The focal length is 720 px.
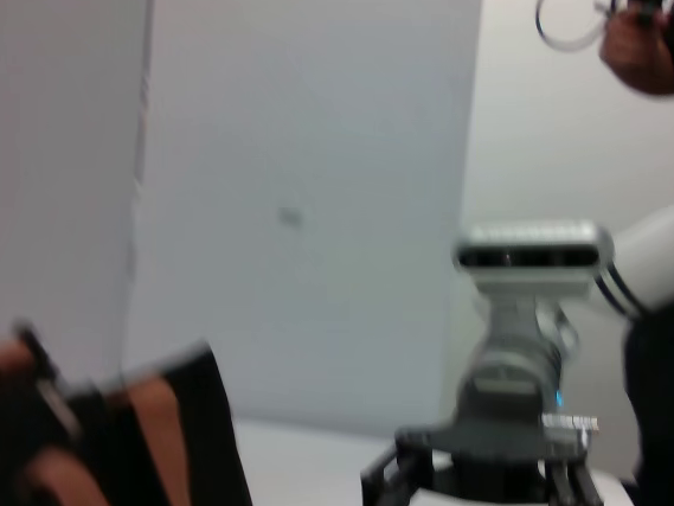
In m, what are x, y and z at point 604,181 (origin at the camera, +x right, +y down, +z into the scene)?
(0.603, -0.160, 1.659)

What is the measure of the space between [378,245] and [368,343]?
117 mm

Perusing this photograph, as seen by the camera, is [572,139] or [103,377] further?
[572,139]

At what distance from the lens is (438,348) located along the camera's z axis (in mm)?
848

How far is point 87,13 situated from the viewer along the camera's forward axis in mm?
757

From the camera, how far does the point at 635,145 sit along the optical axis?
5.402 ft

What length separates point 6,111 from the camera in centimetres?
64.8

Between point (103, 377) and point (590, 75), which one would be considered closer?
point (103, 377)

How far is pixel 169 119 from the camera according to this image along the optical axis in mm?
880

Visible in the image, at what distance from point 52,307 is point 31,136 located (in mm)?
179

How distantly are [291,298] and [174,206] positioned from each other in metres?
0.184

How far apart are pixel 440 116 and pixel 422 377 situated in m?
0.303

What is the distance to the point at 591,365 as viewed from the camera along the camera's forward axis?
1.652 meters

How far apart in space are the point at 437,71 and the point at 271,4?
0.209 metres

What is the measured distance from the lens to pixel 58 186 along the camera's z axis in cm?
73.7

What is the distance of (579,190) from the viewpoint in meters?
1.668

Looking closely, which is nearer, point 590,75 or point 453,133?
point 453,133

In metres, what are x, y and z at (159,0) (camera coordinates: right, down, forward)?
(-0.213, -0.302, 0.873)

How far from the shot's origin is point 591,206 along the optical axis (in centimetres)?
166.5

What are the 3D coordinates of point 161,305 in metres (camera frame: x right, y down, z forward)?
(-0.219, 0.065, 0.896)

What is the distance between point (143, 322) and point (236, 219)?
0.178m
